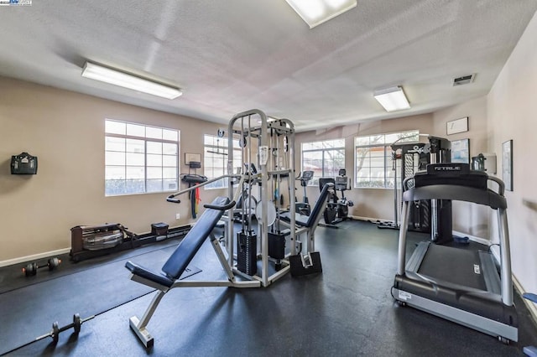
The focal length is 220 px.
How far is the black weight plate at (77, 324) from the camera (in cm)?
188.5
